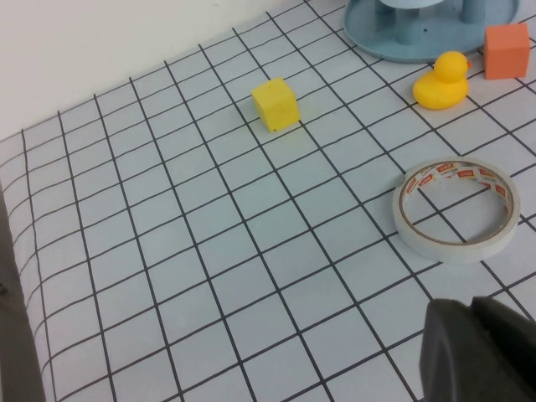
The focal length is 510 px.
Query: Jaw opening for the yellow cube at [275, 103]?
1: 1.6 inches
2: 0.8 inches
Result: 1
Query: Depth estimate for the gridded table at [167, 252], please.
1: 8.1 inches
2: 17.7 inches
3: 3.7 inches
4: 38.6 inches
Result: 2
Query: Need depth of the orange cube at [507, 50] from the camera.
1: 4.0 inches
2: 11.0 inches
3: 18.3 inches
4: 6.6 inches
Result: 3
